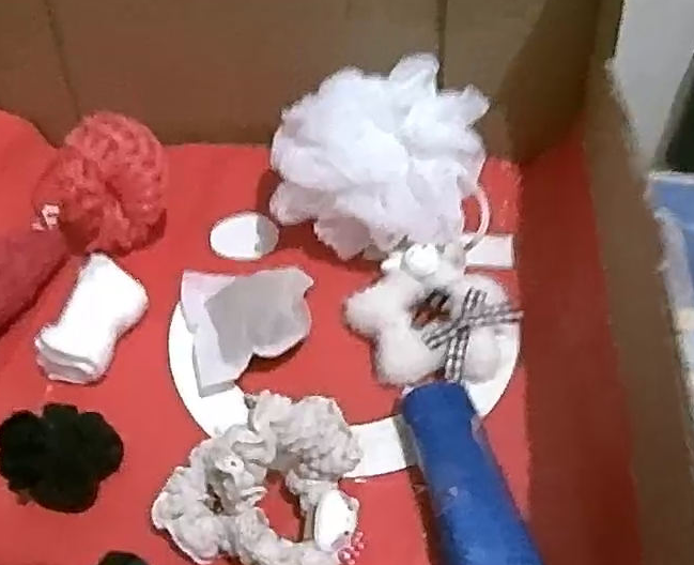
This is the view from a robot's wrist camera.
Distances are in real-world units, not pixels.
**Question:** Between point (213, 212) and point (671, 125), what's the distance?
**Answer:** 119.4 centimeters

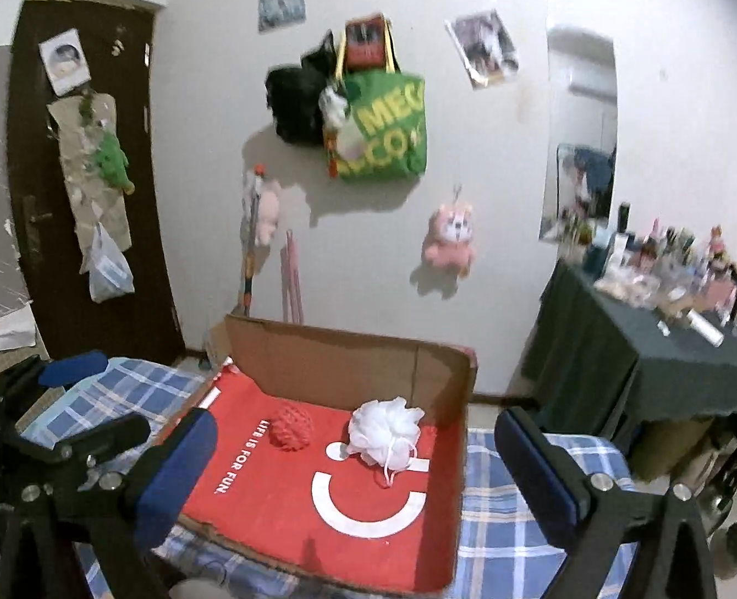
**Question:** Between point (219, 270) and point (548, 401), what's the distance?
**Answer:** 153.8 centimeters

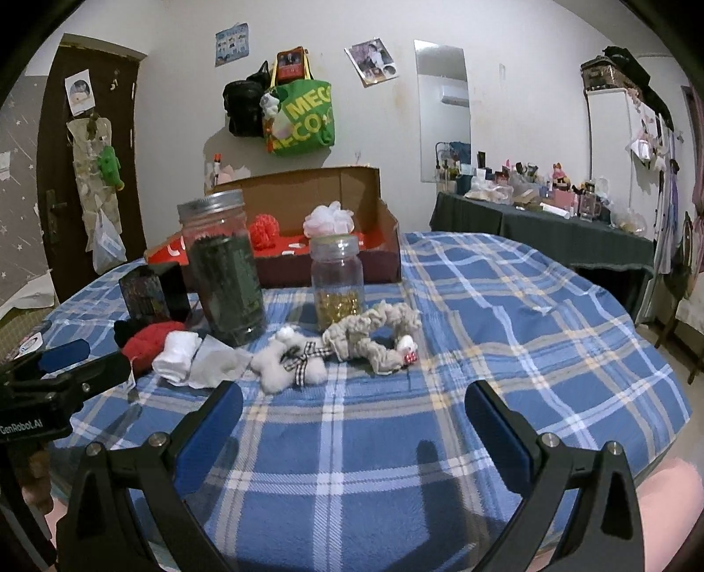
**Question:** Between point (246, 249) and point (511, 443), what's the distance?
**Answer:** 21.1 centimeters

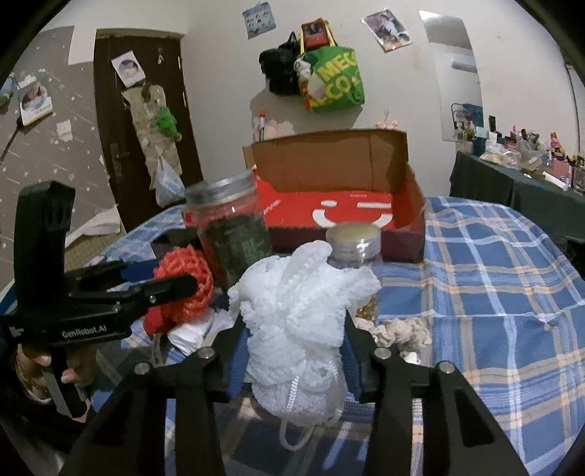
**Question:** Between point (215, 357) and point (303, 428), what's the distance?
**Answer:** 8.6 centimeters

